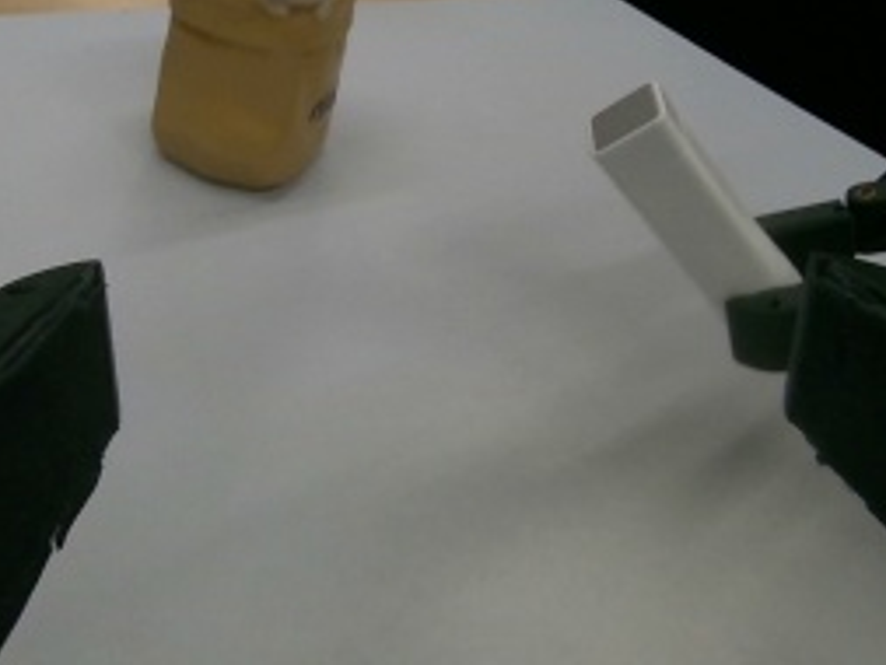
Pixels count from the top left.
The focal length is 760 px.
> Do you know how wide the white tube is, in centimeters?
About 2.0 cm.
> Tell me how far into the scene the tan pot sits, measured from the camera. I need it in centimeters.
I'd say 27.0 cm.
